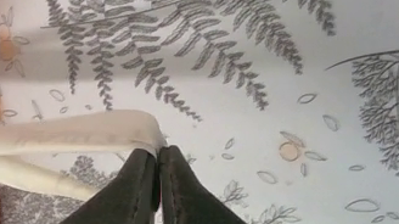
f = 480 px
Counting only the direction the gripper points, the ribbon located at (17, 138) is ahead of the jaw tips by 14 millimetres.
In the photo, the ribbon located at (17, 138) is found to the left of the gripper.
